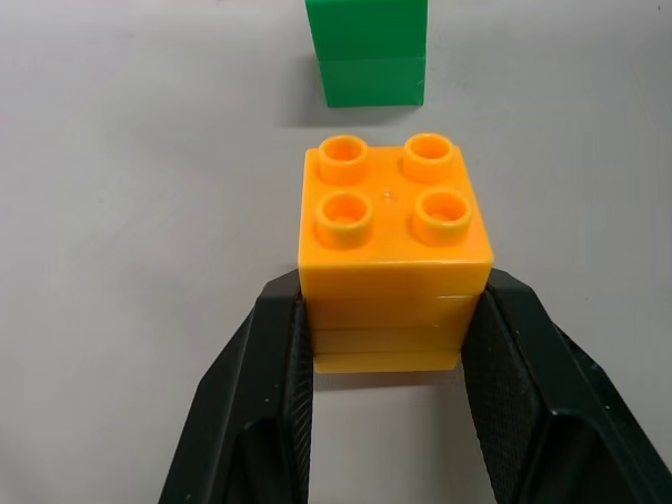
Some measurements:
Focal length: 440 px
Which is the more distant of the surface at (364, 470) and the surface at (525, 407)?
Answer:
The surface at (364, 470)
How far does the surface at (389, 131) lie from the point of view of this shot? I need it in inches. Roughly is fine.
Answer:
6 inches
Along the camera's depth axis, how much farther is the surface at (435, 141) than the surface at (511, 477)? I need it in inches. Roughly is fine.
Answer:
1 inch
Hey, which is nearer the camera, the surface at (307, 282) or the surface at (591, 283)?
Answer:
The surface at (307, 282)
